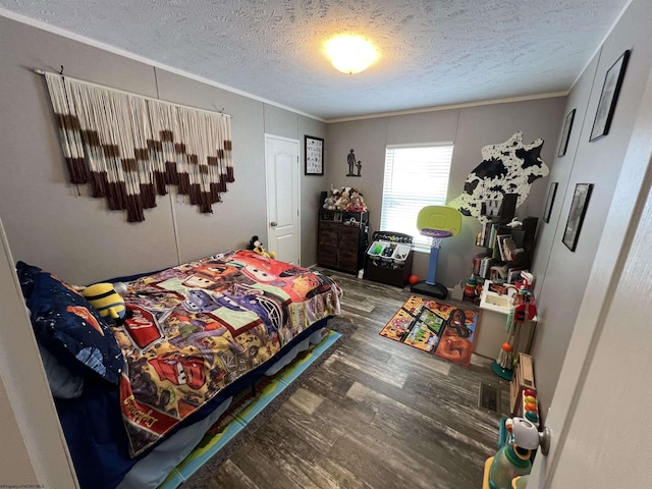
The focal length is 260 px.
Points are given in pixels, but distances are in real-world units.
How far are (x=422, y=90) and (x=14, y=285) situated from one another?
3.23 m

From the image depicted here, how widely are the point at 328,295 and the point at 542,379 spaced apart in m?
1.62

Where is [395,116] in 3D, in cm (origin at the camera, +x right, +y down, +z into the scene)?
(100, -184, 367)

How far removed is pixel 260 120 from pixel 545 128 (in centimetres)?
328

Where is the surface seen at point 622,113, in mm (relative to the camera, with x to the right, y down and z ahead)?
(1280, -564, 1102)

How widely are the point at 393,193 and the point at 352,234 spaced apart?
0.90 meters

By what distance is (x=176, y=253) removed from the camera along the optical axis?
265 cm

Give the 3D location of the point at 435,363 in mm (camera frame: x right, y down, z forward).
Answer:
(979, 1061, 2285)

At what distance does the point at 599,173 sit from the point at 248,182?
3072mm

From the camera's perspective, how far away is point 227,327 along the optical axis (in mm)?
1696

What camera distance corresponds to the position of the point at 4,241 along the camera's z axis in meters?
0.42

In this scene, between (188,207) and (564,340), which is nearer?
(564,340)

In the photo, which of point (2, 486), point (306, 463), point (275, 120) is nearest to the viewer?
point (2, 486)

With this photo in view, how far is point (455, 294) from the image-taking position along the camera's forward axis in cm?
352

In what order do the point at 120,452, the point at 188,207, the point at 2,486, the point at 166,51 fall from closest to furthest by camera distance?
the point at 2,486 < the point at 120,452 < the point at 166,51 < the point at 188,207

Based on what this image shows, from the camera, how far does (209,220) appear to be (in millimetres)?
2889

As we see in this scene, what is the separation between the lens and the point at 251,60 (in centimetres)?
212

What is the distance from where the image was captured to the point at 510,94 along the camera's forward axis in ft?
9.18

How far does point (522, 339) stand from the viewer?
6.88 feet

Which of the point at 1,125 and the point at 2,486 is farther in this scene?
the point at 1,125

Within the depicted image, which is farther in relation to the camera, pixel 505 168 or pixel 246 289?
pixel 505 168

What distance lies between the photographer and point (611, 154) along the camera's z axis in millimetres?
1145

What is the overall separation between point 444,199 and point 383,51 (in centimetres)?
220
